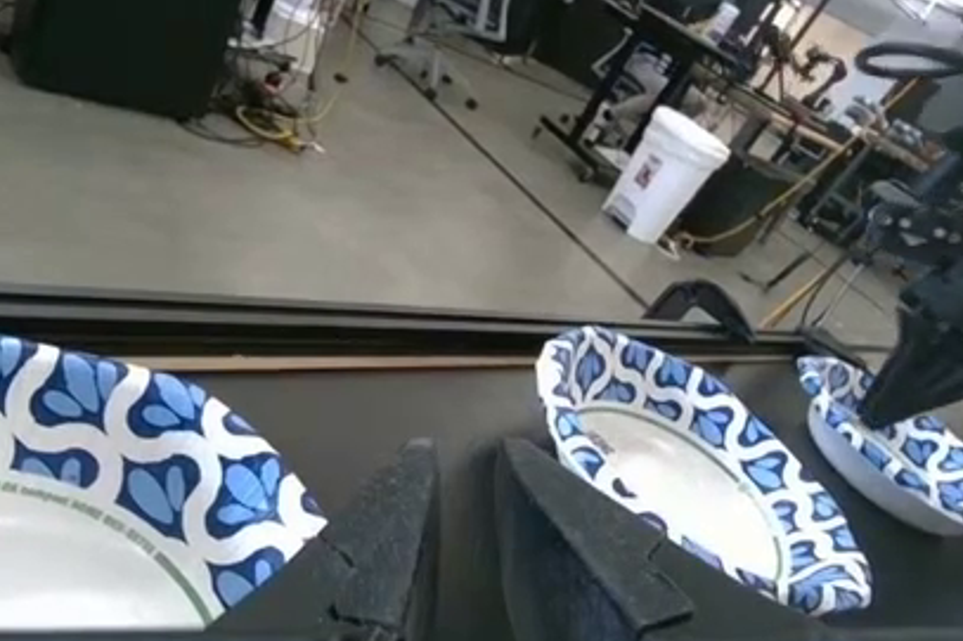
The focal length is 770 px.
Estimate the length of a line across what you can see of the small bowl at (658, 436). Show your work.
Real size ≈ 18.7 cm
Opposite edges: (542, 356), (869, 577)
Size in pixels = √((869 − 542)² + (577 − 356)²) = 395 px
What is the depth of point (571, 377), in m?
0.411
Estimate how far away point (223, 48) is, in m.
2.303
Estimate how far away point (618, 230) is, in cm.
357.9
